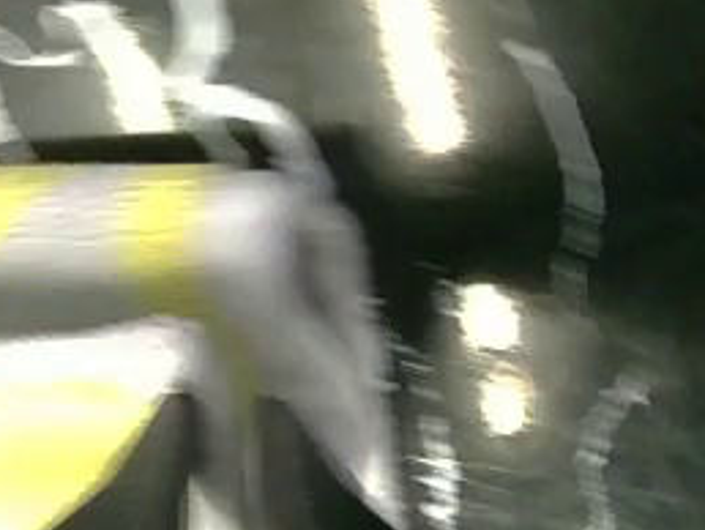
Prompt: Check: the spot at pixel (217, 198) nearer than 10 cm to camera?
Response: nope

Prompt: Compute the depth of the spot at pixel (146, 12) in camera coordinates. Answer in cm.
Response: Close to 17.3 cm.

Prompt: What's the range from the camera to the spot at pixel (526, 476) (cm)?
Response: 17.7 cm or so.

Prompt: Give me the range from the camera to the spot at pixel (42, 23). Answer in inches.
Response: It's 7.2 in away.

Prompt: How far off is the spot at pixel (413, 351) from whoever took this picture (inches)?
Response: 7.0 in, roughly.

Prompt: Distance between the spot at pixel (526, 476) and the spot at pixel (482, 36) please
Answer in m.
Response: approx 0.071 m

